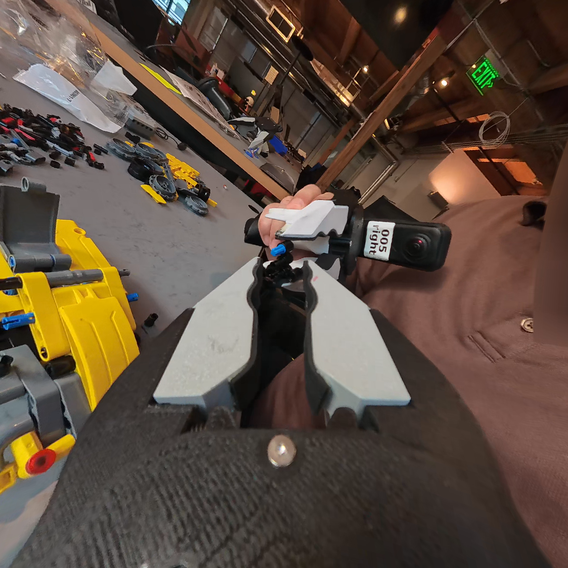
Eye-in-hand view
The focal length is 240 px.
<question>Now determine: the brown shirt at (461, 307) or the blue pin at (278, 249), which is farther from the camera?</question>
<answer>the brown shirt</answer>
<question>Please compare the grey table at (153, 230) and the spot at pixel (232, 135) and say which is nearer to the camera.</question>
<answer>the grey table at (153, 230)</answer>
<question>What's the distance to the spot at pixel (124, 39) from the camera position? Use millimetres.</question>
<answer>690 millimetres</answer>
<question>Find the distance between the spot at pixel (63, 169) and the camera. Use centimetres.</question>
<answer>25.6 centimetres</answer>
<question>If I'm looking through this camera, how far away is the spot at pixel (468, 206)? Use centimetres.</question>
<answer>31.6 centimetres</answer>
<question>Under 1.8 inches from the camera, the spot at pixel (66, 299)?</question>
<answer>no</answer>
